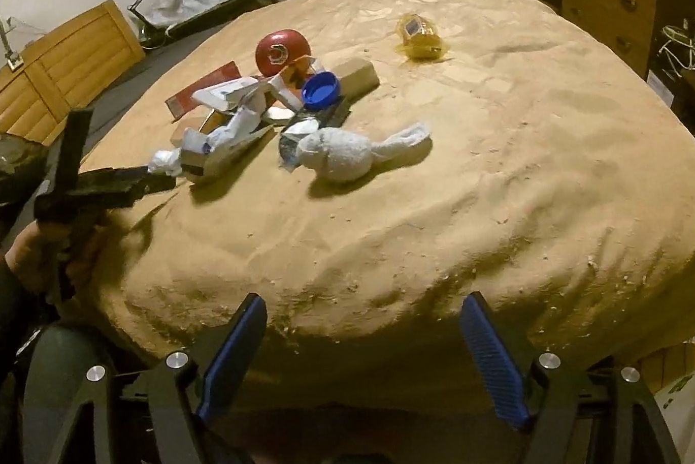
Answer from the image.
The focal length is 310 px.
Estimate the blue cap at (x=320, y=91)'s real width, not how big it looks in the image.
Around 3.6 cm.
